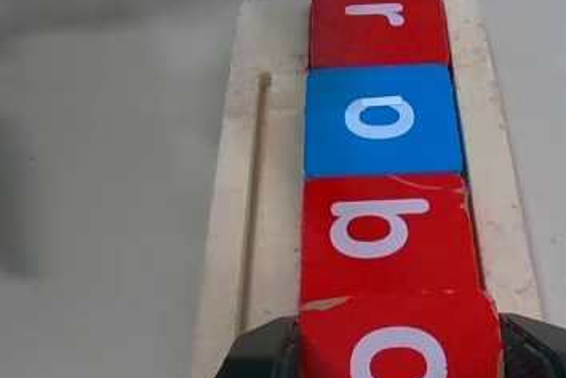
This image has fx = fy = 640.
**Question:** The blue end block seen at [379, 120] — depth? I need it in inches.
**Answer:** 5.1 inches

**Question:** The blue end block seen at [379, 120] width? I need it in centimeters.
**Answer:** 3.1 centimeters

